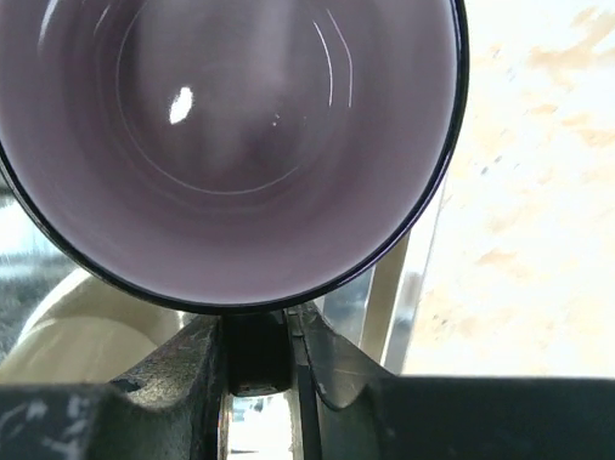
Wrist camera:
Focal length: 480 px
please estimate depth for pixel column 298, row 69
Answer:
Around 12.1 centimetres.
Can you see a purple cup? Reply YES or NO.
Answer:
YES
